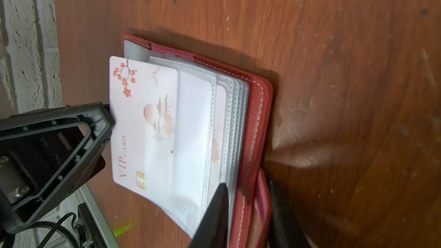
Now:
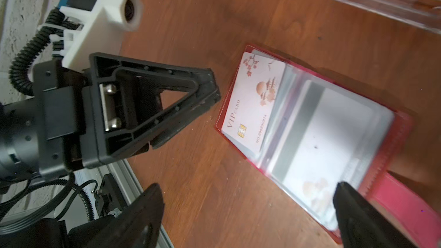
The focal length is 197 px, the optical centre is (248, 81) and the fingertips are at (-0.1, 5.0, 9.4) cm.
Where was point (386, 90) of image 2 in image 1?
[244, 49]
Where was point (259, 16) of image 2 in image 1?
out of view
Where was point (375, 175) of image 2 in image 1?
[244, 176]
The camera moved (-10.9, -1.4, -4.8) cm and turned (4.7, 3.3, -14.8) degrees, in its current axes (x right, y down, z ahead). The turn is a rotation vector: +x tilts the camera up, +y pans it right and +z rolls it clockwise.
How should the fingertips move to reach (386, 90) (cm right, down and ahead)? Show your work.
Same point in image 1: (244, 49)
Lens distortion: small
Without the rotation = (244, 49) rotated by (-4.7, -3.3, 14.8) degrees = (239, 64)
Parallax in x = 239 - 386 = -147 px
Pixels from centre = 239 - 248 = -9 px
Depth = (focal length · move right - pixels from centre · move ahead) / parallax = (197 · (-10.9) - (-9) · (-4.8)) / (-147) = (-2147.3 - 43.2) / (-147) = -2190.5 / (-147) = 14.9 cm
Right of the camera = (x - centre x) · depth / focal length = (386 - 248) · 14.9 / 197 = 10.4 cm
Down from the camera = (y - centre y) · depth / focal length = (90 - 81) · 14.9 / 197 = 0.7 cm
Offset = (right, down, depth) - fingertips = (10.4, 0.7, 14.9) - (-0.1, 5.0, 9.4) = (10.5, -4.3, 5.5) cm
Between the fingers? no
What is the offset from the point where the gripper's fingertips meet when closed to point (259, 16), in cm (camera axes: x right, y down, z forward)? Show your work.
Same point in image 1: out of view, so can't triangulate
Depth ≈ 22.3 cm
Right of the camera ≈ 1.3 cm
Down from the camera ≈ -6.9 cm
Offset = (right, down, depth) - fingertips = (1.3, -6.9, 22.3) - (-0.1, 5.0, 9.4) = (1.4, -11.9, 12.9) cm
Between the fingers? no
